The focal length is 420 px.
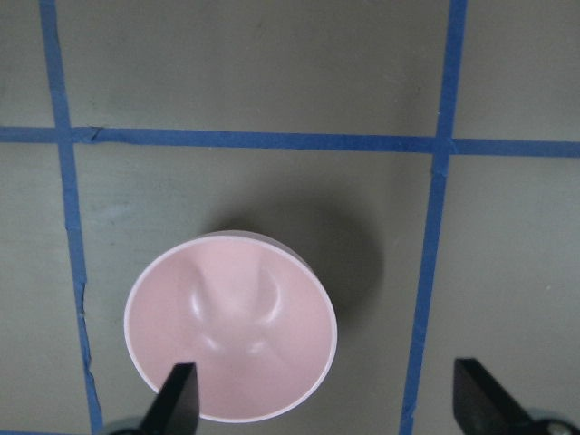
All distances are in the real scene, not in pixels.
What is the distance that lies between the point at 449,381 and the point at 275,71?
24.3 cm

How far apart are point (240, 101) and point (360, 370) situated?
0.661 ft

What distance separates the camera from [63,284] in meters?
0.288

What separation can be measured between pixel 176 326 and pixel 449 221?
0.620ft

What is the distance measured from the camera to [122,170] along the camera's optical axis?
0.869ft

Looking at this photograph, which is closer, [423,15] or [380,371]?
[423,15]

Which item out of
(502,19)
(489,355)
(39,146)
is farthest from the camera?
(489,355)

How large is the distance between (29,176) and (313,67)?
19.1 cm

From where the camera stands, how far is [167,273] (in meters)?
0.252

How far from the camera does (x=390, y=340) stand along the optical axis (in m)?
0.293

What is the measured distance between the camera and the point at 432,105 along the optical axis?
249 millimetres

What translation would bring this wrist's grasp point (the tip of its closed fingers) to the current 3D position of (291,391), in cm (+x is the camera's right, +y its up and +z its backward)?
(-1.2, -5.0, -10.2)

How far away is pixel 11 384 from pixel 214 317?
6.59 inches

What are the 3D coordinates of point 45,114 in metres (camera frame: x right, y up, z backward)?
(-0.150, 0.064, -0.256)

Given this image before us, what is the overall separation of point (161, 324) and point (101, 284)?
0.059m

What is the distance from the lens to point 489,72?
0.243 metres

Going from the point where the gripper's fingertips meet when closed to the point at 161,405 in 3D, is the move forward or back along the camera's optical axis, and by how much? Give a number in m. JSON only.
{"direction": "back", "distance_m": 0.044}

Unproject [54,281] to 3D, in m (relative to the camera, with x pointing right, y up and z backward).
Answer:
(-0.162, -0.043, -0.287)

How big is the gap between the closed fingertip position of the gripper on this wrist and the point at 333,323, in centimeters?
7.3

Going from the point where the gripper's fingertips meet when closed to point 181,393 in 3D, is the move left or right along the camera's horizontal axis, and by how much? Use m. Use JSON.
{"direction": "left", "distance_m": 0.044}

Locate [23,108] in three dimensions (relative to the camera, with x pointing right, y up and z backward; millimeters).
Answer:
(-164, 68, -256)

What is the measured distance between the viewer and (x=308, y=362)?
0.263m

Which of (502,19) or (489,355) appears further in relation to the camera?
(489,355)

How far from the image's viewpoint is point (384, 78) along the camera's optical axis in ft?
0.806

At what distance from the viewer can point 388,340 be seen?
293 mm

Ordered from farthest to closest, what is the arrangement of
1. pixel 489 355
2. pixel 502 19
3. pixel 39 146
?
pixel 489 355 → pixel 39 146 → pixel 502 19

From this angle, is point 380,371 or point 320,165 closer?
point 320,165
